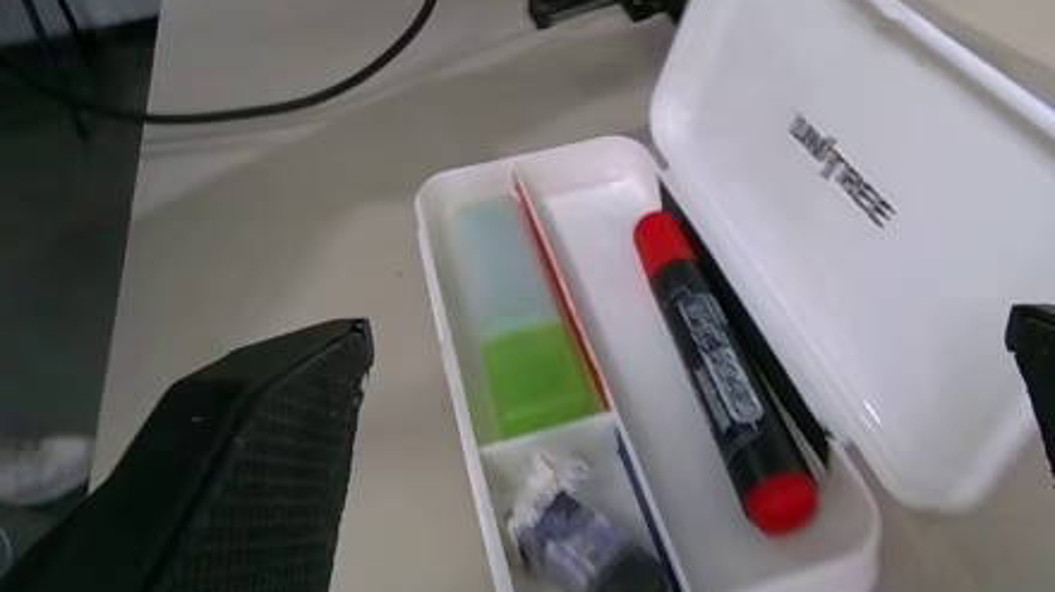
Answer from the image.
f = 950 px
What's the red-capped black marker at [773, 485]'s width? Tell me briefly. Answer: Something like 1.4 centimetres.
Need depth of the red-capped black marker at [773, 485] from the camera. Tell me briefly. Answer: It's about 20.1 centimetres away.
